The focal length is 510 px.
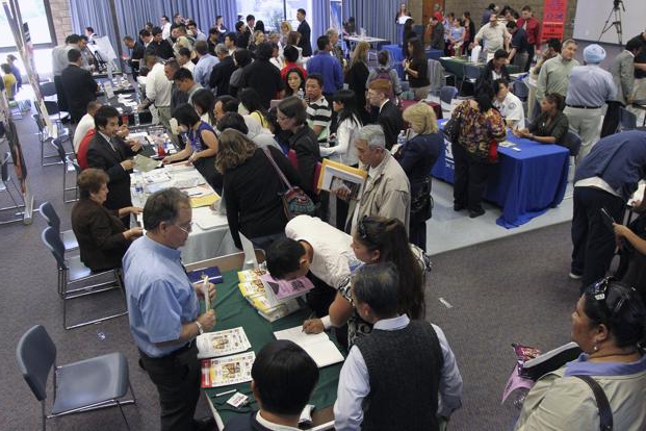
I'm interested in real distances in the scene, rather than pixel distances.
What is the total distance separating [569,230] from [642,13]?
10.8 metres

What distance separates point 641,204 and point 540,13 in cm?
1269

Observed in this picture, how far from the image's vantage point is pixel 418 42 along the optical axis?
7.18 metres

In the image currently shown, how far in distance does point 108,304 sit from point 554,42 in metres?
6.47

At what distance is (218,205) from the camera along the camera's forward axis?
373 cm

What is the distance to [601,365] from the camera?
1.49 metres

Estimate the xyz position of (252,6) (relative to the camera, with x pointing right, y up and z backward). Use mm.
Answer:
(-2014, 5937, -14391)

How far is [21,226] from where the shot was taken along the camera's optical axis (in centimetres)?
549

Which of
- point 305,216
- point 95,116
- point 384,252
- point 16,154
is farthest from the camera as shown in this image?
point 16,154

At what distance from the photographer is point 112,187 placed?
13.4 feet

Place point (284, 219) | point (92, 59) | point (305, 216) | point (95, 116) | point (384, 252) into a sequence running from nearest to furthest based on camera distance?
point (384, 252) → point (305, 216) → point (284, 219) → point (95, 116) → point (92, 59)

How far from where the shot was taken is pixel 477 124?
15.1 feet

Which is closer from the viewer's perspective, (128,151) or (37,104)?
(128,151)

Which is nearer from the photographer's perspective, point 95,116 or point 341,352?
point 341,352

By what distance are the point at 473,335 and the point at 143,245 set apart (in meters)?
2.35

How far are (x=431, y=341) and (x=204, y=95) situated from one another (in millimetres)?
3555

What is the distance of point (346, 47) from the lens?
13.4m

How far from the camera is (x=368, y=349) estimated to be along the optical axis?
62.2 inches

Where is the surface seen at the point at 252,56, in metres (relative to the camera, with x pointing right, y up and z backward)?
(-1.02, 2.28, -7.26)

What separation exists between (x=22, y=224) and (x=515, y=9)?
1386 cm

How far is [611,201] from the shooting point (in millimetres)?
3369

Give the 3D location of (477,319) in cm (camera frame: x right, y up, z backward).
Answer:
(111, -74, -361)

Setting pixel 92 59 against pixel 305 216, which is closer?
pixel 305 216
